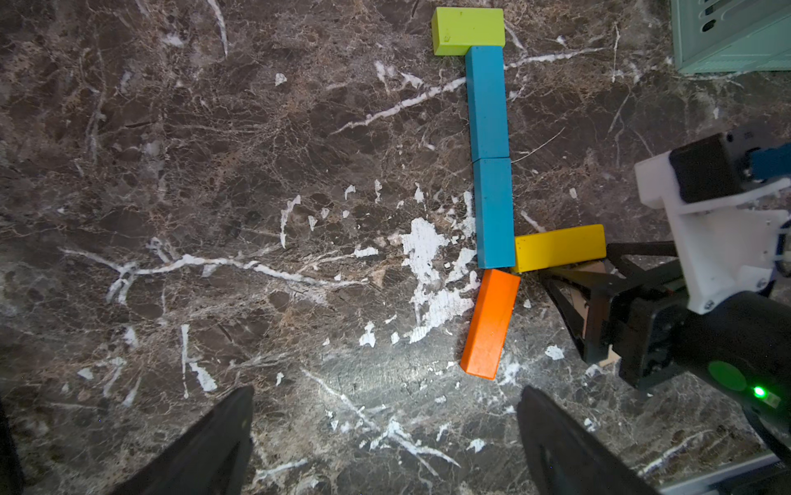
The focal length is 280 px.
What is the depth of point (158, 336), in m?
0.219
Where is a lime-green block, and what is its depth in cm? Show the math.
Pixel: (462, 28)
Endpoints: (432, 31), (504, 31)
Apparent size = 504 - 432 = 72 px
True size ≈ 6.4 cm
Depth = focal length × true size / apparent size = 280 × 6.4 / 72 = 24.9 cm
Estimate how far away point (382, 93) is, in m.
0.242
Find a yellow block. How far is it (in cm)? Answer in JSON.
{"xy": [575, 244], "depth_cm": 25.3}
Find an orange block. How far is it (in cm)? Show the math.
Pixel: (501, 284)
Endpoints: (472, 319), (507, 328)
Apparent size = √((507 - 472)² + (328 - 319)²) = 36 px
True size ≈ 3.3 cm
Depth = focal length × true size / apparent size = 280 × 3.3 / 36 = 25.7 cm
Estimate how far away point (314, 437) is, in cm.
23.9
